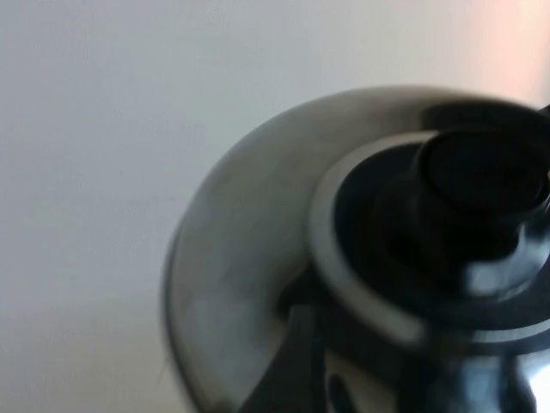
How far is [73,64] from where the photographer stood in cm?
30.8

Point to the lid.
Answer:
(250, 259)

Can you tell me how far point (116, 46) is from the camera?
1.041 feet

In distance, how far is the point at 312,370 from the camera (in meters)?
0.082

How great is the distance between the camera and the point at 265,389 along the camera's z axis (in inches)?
3.02
